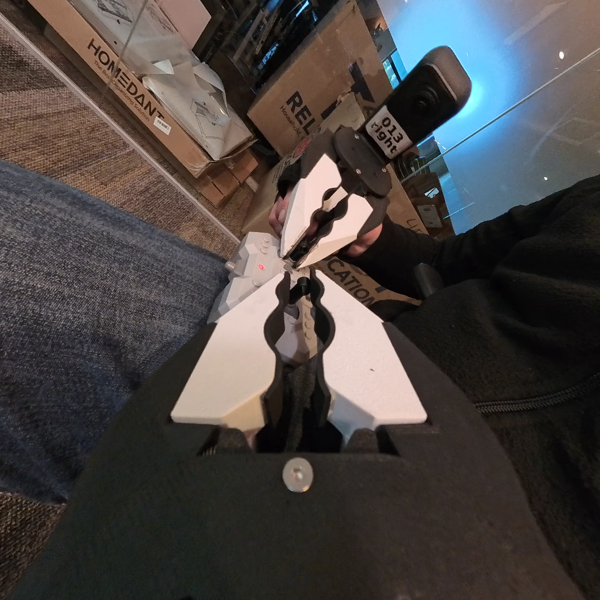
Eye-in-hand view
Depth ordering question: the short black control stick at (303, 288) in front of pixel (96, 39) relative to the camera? yes
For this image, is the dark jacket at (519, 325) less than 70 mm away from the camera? no
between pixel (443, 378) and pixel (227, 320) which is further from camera That would be pixel (227, 320).
